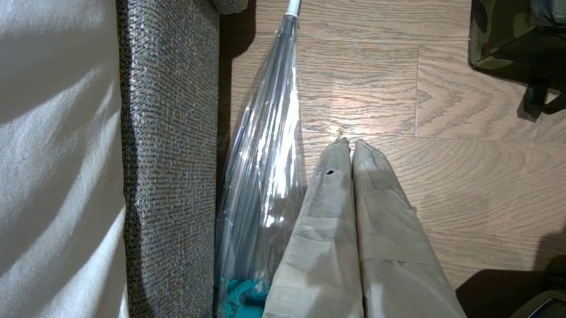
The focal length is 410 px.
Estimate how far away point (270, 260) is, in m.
0.509
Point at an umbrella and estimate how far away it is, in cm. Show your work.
Position in the image: (261, 189)
Opposite edges: (226, 165), (302, 180)
Size in the image = sqrt((302 - 226)^2 + (180 - 165)^2) = 77 px
Physical size: about 10.5 cm
Depth = focal length * physical size / size in the image = 410 * 10.5 / 77 = 55.9 cm
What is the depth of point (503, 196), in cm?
57.9
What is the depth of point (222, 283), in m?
0.513
